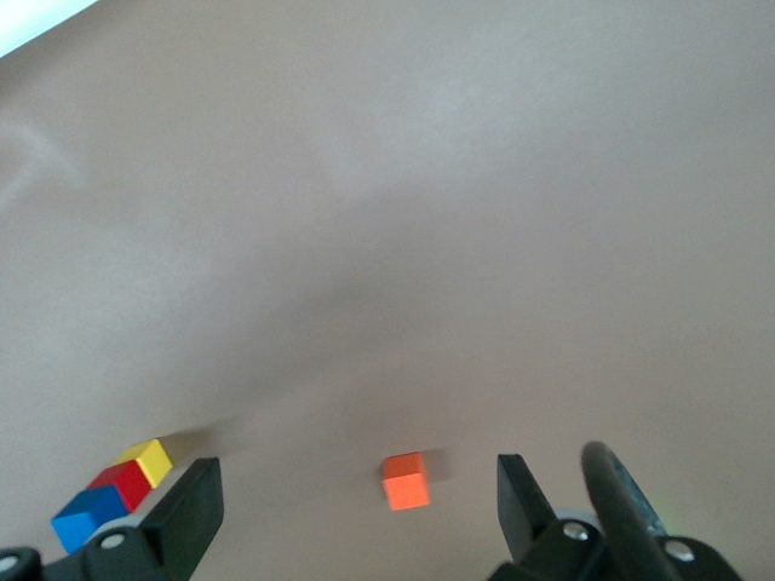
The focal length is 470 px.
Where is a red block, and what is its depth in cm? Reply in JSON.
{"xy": [127, 477], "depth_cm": 58.7}
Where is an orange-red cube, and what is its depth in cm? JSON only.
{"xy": [405, 478], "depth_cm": 60.5}
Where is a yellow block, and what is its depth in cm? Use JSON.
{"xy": [154, 462], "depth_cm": 63.7}
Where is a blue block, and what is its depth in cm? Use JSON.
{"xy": [95, 507], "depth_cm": 52.9}
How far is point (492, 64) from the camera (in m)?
0.511
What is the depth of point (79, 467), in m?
0.683
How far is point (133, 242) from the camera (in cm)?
58.4
